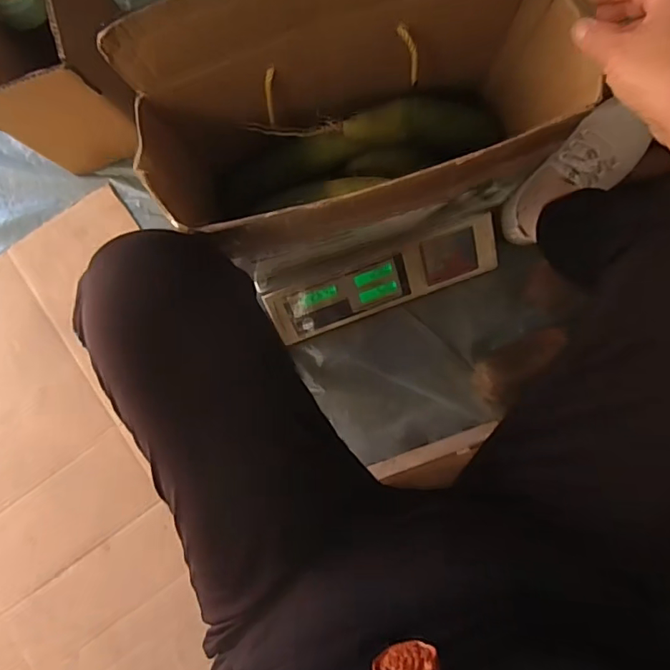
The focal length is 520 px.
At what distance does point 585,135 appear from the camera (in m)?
0.660

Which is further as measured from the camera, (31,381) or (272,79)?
(31,381)

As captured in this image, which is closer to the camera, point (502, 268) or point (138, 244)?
point (138, 244)

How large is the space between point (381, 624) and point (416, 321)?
47.3 centimetres

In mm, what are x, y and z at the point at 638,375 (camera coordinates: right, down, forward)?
(208, 27, 365)

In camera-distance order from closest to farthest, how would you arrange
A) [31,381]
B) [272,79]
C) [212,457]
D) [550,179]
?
[212,457] < [272,79] < [550,179] < [31,381]

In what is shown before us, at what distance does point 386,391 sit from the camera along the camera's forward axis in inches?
30.92

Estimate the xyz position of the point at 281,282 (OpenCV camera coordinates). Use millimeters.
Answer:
(-73, -73, 691)

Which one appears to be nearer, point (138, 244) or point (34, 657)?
point (138, 244)

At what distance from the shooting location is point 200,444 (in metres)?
0.395

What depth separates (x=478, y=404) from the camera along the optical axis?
76.3cm

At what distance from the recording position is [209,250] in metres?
0.414

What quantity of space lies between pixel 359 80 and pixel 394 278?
29.5cm

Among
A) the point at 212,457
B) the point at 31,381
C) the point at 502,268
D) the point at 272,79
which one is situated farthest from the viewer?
the point at 31,381

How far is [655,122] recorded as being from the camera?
30.9 centimetres

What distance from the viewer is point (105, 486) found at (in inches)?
32.12

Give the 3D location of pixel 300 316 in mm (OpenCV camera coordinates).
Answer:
(-51, -29, 741)

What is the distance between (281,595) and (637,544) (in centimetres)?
25.4

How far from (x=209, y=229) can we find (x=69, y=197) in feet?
1.822

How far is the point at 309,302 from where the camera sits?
28.85 inches

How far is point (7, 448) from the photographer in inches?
32.27

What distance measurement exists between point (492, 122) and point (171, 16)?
1.381ft

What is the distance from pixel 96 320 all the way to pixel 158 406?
0.079m
